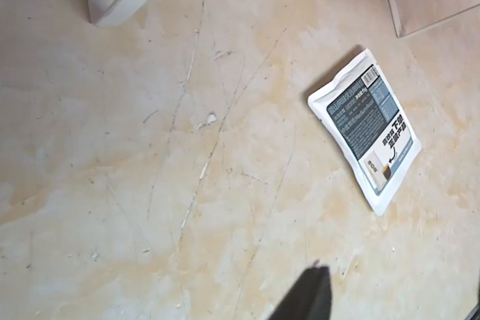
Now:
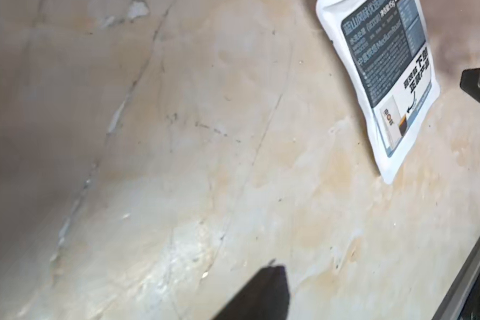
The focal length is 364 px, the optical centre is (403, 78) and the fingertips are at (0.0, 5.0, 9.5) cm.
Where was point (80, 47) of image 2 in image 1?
[187, 138]
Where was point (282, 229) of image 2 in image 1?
[298, 240]
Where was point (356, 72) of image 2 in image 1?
[341, 137]
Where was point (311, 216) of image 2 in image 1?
[319, 234]
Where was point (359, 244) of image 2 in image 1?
[361, 260]
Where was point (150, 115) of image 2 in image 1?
[219, 169]
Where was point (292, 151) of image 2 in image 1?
[301, 190]
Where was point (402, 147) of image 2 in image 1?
[389, 188]
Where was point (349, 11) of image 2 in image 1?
[331, 99]
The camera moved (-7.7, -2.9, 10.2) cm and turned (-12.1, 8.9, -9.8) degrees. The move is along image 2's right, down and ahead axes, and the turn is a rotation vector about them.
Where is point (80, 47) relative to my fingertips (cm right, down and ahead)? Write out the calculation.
Match in image 1: (187, 138)
Lens distortion: small, but non-square pixels can throw off triangulation
Estimated depth ≈ 10.2 cm
Right of the camera = (x - centre x) * depth / focal length = (80 - 403) * 10.2 / 364 = -9.1 cm
Down from the camera = (y - centre y) * depth / focal length = (47 - 78) * 10.2 / 364 = -0.9 cm
From the fingertips = (right, down, depth) - fingertips = (-9.1, -0.9, 10.2) - (0.0, 5.0, 9.5) = (-9.1, -5.9, 0.7) cm
Between the fingers? no
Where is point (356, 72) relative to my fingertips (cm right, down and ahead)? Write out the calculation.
Match in image 1: (341, 137)
Lens distortion: small
Corrected for the turn = (341, 137) rotated by (12.1, -8.9, 9.8) degrees = (279, 44)
Disparity in x = 279 - 356 = -77 px
Pixels from centre = 279 - 403 = -124 px
Depth = (focal length * move right - pixels from centre * move ahead) / disparity = (364 * (-7.7) - (-124) * 10.2) / (-77) = (-2802.8 - (-1264.8)) / (-77) = -1538 / (-77) = 20.0 cm
Right of the camera = (x - centre x) * depth / focal length = (356 - 403) * 20.0 / 364 = -2.6 cm
Down from the camera = (y - centre y) * depth / focal length = (72 - 78) * 20.0 / 364 = -0.3 cm
From the fingertips = (right, down, depth) - fingertips = (-2.6, -0.3, 20.0) - (0.0, 5.0, 9.5) = (-2.6, -5.3, 10.5) cm
Between the fingers? no
